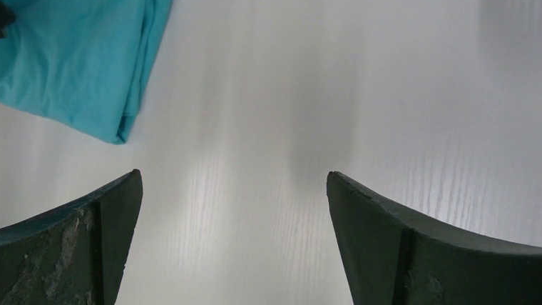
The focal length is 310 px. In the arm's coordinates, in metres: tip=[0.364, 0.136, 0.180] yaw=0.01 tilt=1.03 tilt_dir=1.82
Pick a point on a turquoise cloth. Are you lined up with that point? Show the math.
Turquoise cloth: at (66, 69)
Spot straight below the gripper: (299, 174)
Gap right in the image ~ -0.277 m
Gap up in the image ~ 0.127 m
Image right, in the arm's axes = (cos(yaw), sin(yaw)) = (cos(0.01), sin(0.01)) = (1.000, 0.010)
Image up, in the arm's axes = (-sin(yaw), cos(yaw)) = (-0.010, 1.000)
Move = gap right * image right + gap up * image up = -0.277 * (1.000, 0.010) + 0.127 * (-0.010, 1.000) = (-0.278, 0.124) m
New position = tip + move = (0.364, 0.136) + (-0.278, 0.124) = (0.086, 0.260) m
Length of the move = sqrt((-0.278)**2 + 0.124**2) = 0.304 m
Lined up (within 0.02 m)? 0.304 >= 0.02, so no
